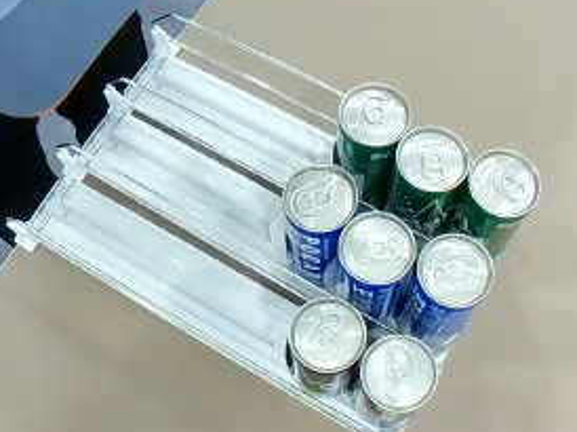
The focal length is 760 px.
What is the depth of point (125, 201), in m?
0.677
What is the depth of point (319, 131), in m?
0.674
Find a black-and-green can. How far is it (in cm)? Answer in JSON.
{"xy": [373, 108], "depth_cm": 52.6}
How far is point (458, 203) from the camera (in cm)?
53.4
